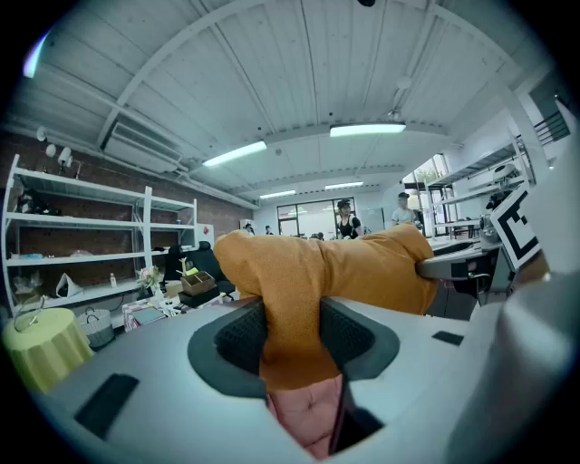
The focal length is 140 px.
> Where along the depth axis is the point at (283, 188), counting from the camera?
14.4 ft
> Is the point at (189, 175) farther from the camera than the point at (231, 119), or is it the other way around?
the point at (189, 175)
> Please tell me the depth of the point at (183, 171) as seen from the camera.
7.3 ft
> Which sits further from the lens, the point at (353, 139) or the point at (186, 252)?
the point at (353, 139)
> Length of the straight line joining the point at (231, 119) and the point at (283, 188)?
9.5 ft
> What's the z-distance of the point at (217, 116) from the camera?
4.8 ft
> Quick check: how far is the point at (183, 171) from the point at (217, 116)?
4.7 ft
